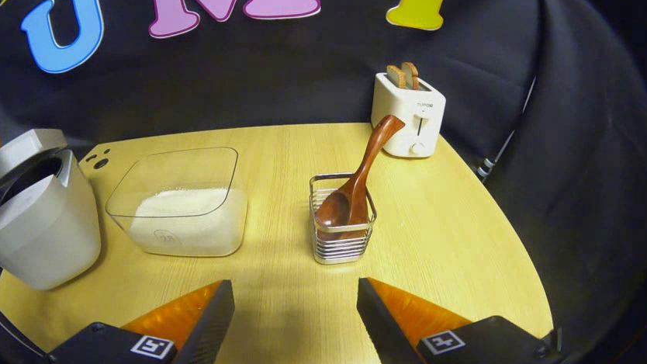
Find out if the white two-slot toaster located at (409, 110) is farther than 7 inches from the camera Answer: Yes.
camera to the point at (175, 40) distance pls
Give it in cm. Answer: It's about 38.4 centimetres away.
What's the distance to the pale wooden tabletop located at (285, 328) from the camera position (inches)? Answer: 10.4 inches, roughly.
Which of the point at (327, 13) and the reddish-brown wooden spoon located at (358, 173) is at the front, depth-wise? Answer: The reddish-brown wooden spoon located at (358, 173) is in front.
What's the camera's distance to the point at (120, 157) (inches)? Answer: Around 21.1 inches.
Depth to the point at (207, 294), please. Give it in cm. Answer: Its depth is about 11.4 centimetres.
